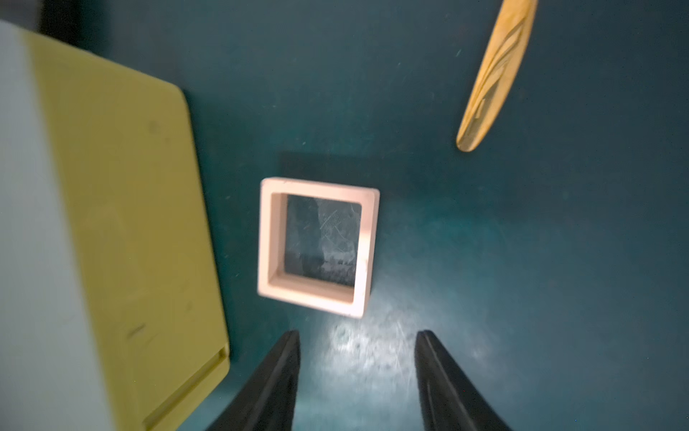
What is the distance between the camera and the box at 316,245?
Somewhere near 16.3 centimeters.

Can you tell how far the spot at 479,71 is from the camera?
About 12.9 centimeters from the camera.

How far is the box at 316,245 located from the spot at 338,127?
~7.3 centimeters

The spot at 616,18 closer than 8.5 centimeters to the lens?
no

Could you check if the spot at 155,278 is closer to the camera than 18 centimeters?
yes

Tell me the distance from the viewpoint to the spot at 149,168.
The camera is 13.6 centimeters from the spot at 149,168.

